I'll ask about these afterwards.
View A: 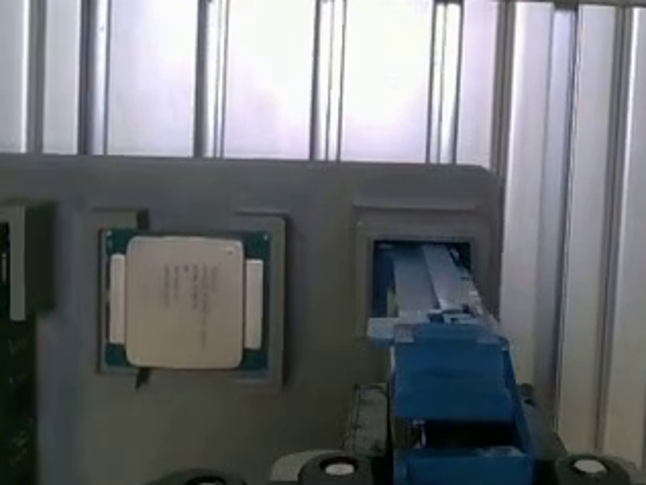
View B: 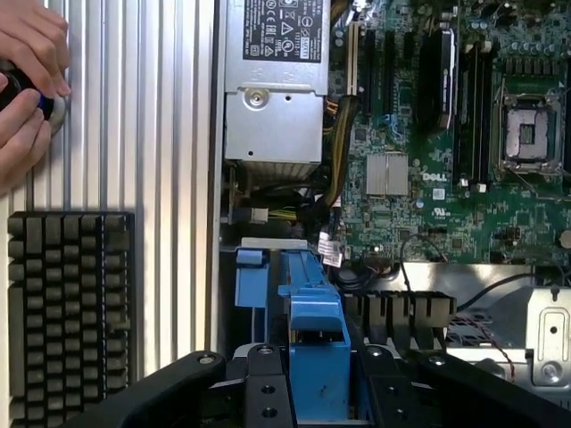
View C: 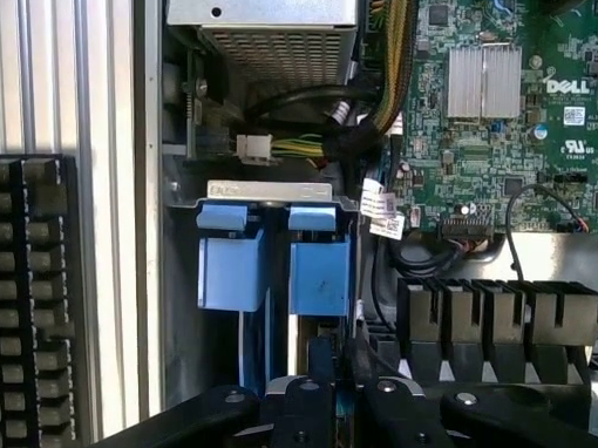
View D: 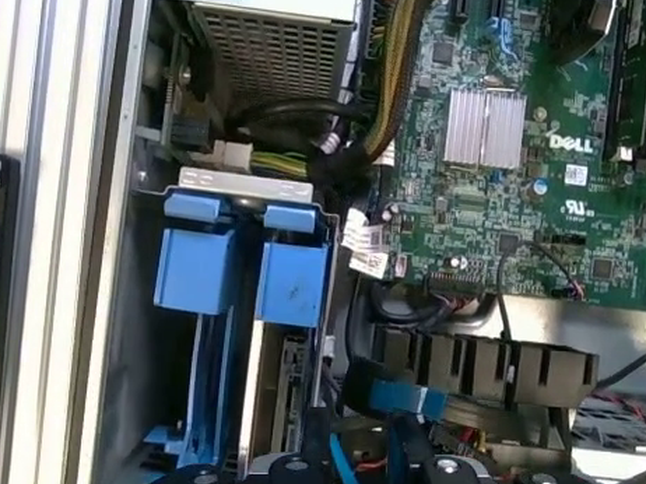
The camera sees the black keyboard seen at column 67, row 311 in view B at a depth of 359 millimeters.
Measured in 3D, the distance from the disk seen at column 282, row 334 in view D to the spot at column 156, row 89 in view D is 96 millimeters.
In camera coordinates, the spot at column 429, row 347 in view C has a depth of 231 millimeters.
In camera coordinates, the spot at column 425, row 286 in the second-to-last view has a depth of 239 millimeters.
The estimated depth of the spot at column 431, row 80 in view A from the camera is 265 millimeters.
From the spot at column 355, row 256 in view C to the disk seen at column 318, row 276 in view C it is 15 millimeters.
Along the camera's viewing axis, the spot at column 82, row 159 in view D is 343 millimeters out.
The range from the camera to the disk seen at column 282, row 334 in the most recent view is 190 millimeters.
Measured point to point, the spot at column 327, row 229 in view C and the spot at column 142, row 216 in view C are 214 millimeters apart.
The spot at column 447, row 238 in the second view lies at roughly 382 millimeters from the camera.
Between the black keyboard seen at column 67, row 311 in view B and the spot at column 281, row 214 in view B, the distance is 250 millimeters.
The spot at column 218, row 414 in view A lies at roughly 280 millimeters from the camera.
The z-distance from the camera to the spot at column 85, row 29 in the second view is 389 millimeters.
